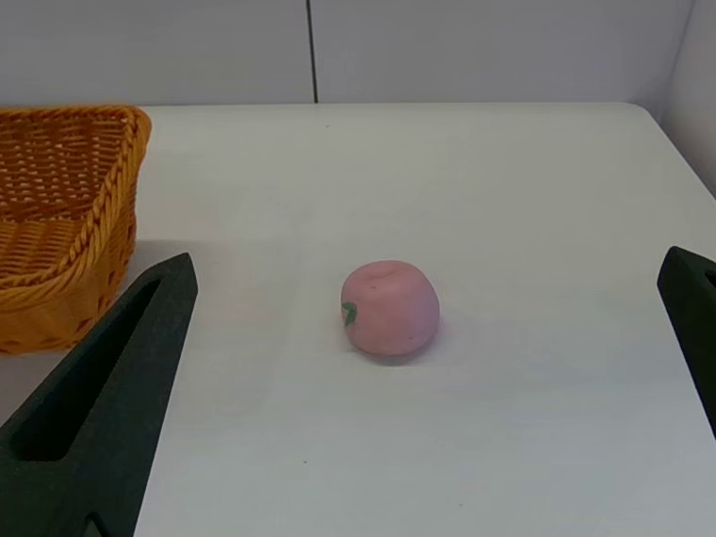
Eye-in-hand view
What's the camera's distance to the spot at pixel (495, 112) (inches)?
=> approx. 28.1 in
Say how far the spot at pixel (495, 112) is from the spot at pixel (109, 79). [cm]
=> approx. 44.6 cm
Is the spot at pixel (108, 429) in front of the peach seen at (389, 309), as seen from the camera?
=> yes
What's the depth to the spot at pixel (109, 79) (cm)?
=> approx. 71.2 cm
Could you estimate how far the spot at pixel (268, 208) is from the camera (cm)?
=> approx. 56.2 cm
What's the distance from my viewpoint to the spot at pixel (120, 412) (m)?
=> approx. 0.086 m
